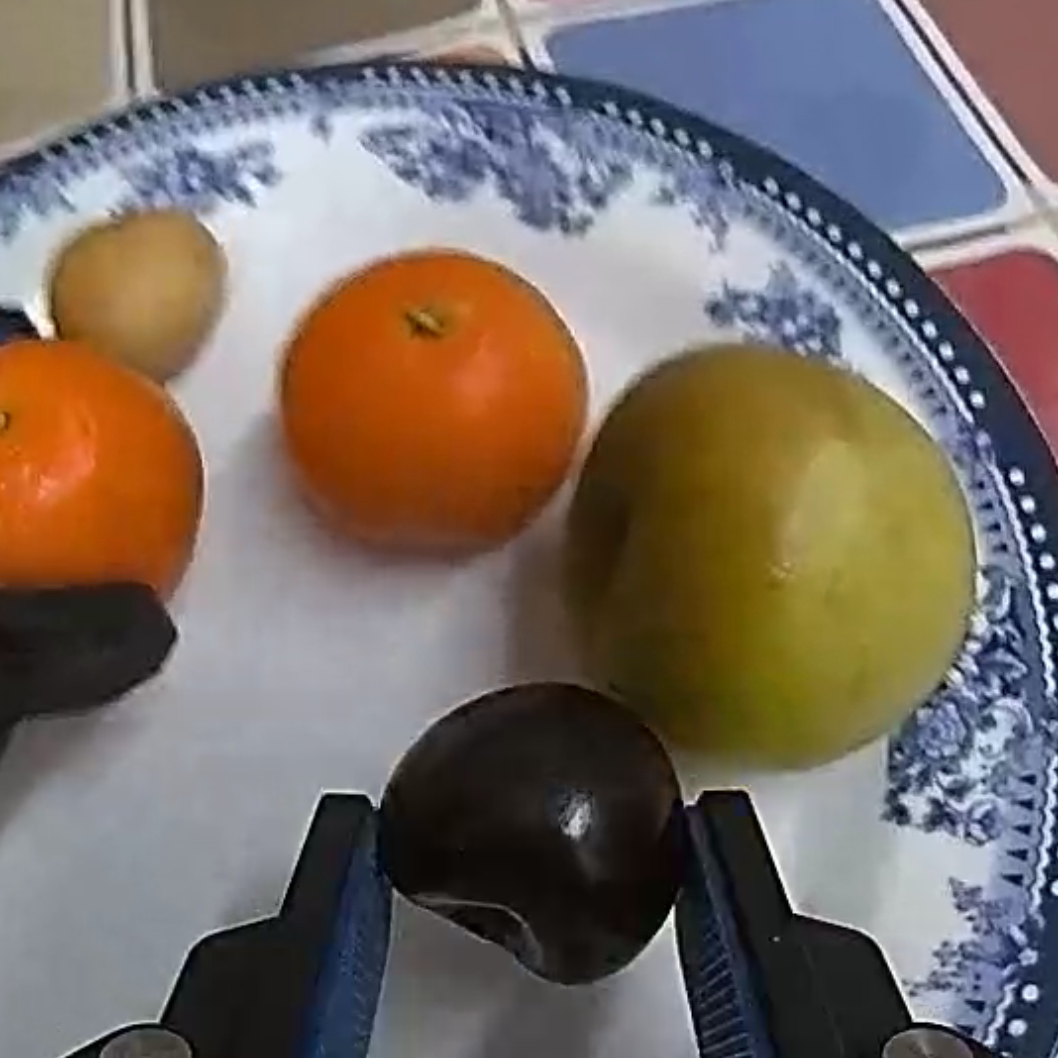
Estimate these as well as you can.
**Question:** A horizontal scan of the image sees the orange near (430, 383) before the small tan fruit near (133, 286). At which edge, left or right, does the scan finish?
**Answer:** Left

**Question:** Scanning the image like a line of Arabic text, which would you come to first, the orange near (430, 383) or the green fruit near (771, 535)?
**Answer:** The green fruit

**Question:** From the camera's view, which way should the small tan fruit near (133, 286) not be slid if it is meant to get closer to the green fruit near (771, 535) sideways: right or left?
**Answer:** Left

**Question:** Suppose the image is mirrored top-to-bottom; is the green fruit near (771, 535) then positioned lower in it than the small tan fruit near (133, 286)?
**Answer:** No

